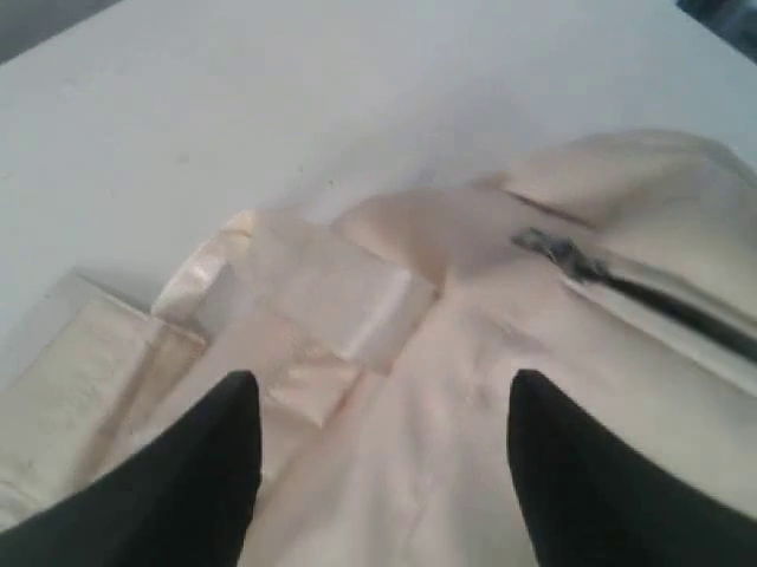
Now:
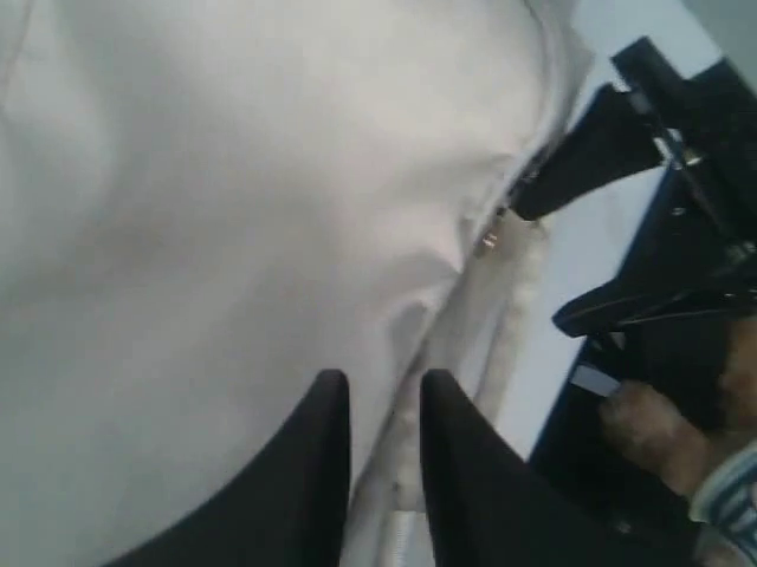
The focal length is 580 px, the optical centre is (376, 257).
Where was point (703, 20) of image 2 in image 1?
out of view
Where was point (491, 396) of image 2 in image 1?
out of view
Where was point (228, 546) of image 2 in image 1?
on the gripper
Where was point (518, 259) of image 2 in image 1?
out of view
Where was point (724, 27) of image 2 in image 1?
out of view
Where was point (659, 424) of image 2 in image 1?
out of view
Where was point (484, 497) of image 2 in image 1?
on the gripper
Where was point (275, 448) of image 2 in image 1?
on the gripper
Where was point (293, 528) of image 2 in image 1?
on the gripper
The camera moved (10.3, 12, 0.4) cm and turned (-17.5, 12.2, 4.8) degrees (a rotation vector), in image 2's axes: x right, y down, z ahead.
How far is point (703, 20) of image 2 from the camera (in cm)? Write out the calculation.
Match in image 1: out of view, so can't triangulate
Estimated depth ≈ 53.2 cm
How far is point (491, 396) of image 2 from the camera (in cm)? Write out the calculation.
Match in image 1: out of view, so can't triangulate
Estimated depth ≈ 40.4 cm
